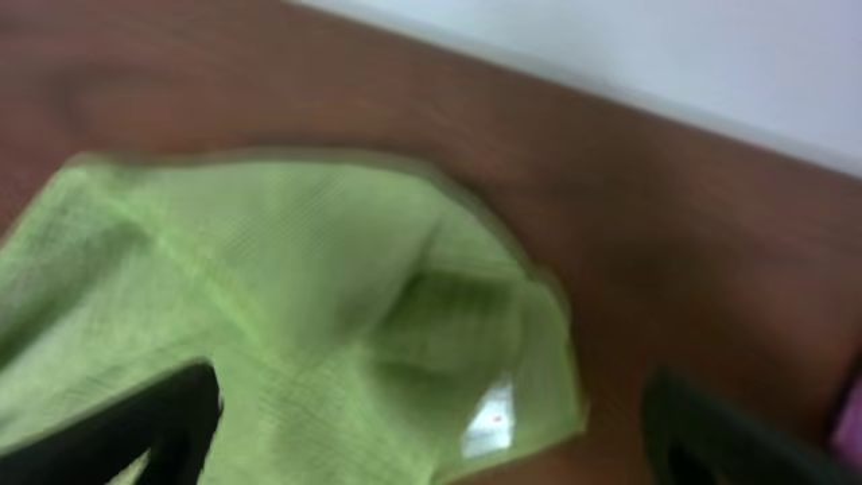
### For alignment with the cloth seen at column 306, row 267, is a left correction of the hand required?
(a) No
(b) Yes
b

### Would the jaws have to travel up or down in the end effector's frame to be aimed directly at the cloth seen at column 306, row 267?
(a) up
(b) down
b

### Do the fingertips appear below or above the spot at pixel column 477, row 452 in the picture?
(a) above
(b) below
a

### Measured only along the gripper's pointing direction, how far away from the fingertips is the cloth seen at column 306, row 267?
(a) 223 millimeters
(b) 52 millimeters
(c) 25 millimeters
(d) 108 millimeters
d

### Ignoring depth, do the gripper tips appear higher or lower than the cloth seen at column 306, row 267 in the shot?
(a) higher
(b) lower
b

